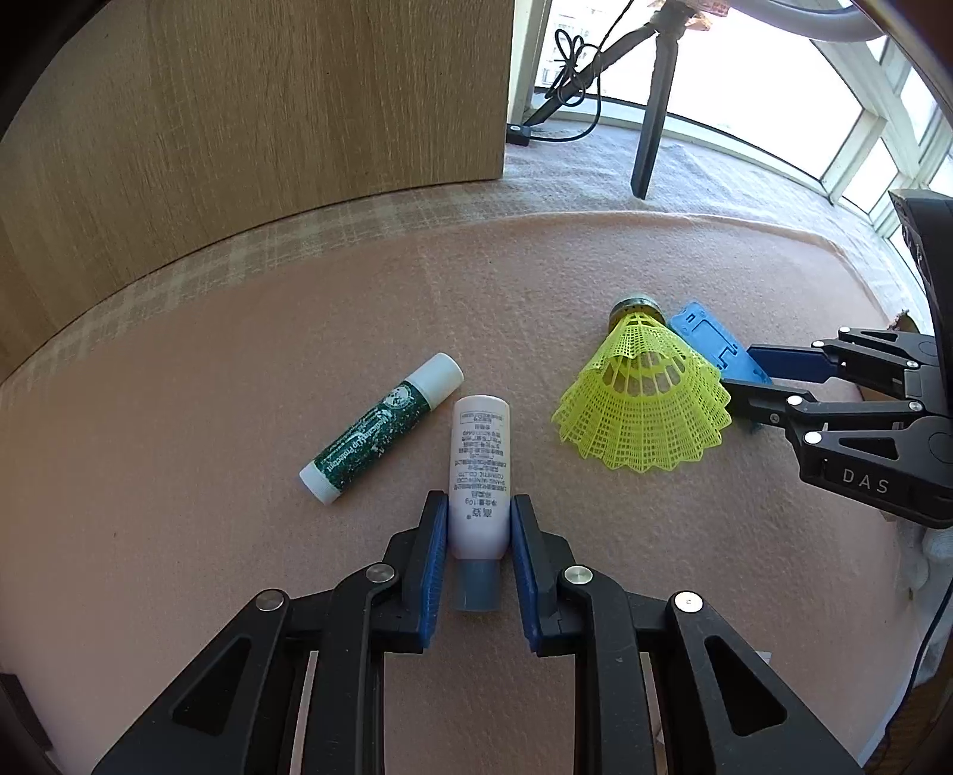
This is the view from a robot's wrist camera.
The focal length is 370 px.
[request] To pick up the white tube, how wide is it across?
[reply] 2.0 cm
[request] Checking: how far is the pink mat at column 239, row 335 from my camera right now?
[reply] 15.0 cm
[request] How far does the green lip balm stick at column 380, row 429 sit from the yellow plastic shuttlecock at column 644, row 393?
[reply] 10.9 cm
